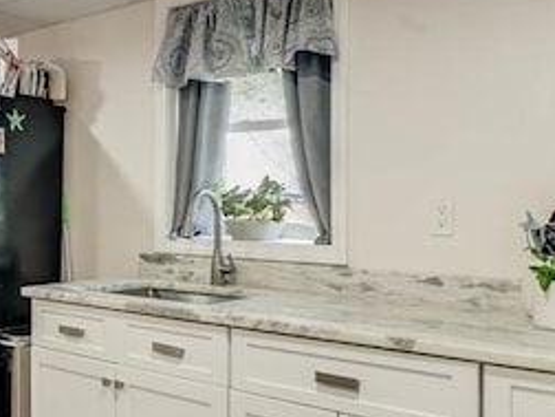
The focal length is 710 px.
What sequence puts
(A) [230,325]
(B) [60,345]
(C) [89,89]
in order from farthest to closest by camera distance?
1. (C) [89,89]
2. (B) [60,345]
3. (A) [230,325]

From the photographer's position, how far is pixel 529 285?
2.06 m

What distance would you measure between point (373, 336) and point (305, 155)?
118cm

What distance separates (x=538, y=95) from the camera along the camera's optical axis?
2287 mm

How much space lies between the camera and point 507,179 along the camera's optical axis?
90.9 inches

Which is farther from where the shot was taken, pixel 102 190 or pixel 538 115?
pixel 102 190

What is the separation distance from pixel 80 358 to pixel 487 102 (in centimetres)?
159

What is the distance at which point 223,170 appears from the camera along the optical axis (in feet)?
10.1

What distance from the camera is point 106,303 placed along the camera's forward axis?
90.8 inches

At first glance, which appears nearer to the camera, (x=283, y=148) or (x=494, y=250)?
(x=494, y=250)

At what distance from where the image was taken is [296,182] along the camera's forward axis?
290 centimetres

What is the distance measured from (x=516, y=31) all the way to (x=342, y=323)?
1.12 metres

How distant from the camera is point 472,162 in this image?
2.38 m

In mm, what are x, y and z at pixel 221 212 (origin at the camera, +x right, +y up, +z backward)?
(-230, -24, -2821)

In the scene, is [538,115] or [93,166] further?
[93,166]

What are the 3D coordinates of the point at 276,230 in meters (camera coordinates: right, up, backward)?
(-0.01, -0.10, -2.84)

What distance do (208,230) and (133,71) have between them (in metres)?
0.81

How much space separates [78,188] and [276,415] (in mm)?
1956

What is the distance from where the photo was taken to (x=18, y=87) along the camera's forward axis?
337 centimetres

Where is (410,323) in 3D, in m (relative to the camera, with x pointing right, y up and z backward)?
(0.36, -0.32, -1.96)

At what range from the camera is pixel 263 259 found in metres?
2.80

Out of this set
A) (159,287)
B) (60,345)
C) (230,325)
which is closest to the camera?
(230,325)
